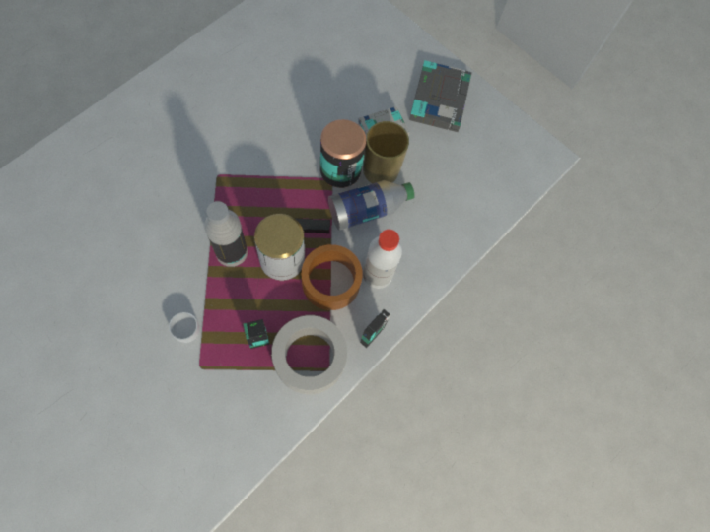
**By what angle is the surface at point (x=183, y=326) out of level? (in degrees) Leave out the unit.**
1

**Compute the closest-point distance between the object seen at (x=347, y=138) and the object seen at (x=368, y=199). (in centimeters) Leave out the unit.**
2

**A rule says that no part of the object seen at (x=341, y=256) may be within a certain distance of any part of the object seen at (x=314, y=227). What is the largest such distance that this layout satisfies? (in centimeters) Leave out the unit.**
4

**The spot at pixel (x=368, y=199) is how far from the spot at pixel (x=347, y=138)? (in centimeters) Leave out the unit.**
10

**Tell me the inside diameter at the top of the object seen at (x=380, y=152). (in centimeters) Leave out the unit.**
7

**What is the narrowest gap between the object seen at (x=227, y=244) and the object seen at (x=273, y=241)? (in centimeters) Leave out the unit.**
2

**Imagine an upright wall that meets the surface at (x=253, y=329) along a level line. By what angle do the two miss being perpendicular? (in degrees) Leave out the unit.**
0

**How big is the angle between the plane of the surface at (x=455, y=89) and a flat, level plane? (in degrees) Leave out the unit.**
0

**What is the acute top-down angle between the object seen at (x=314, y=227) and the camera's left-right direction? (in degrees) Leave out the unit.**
1

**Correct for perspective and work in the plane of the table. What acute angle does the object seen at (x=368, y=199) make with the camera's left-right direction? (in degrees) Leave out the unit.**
20

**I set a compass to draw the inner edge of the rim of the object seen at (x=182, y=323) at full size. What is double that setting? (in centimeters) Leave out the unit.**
4

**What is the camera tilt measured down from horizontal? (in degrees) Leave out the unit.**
70

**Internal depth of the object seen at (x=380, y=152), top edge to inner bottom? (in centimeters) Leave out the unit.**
10

